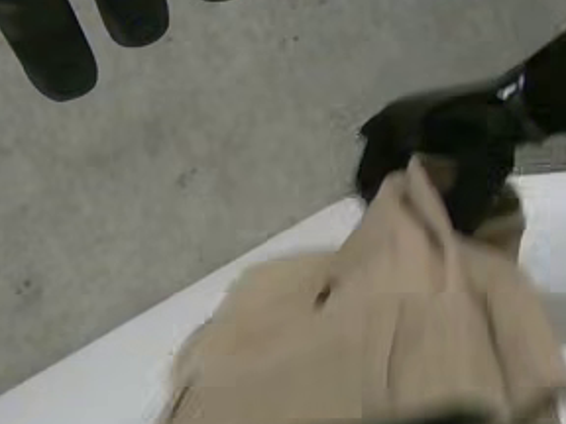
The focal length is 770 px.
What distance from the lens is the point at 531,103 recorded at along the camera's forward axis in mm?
401

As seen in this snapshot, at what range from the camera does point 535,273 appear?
0.565 meters

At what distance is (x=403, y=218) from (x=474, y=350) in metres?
0.090

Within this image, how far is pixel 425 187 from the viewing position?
1.371ft

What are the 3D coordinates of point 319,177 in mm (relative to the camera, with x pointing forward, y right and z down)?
(986, 48, -42)

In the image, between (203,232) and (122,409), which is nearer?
(122,409)

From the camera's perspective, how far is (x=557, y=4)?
1452mm

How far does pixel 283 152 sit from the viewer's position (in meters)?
0.946

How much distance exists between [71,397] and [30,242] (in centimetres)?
16.3

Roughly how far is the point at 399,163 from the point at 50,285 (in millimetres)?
408

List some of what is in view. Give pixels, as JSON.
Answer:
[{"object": "shorts", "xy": [362, 381]}]

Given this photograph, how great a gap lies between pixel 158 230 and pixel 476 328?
51.6 cm

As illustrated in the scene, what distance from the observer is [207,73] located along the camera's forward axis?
87.1cm

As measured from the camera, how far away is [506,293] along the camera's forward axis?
363mm

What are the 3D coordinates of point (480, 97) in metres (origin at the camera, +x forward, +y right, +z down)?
(0.415, 0.107, -0.062)

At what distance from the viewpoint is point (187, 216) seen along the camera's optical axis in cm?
84.3

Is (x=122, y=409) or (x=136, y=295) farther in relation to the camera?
(x=136, y=295)

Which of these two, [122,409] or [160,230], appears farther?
[160,230]
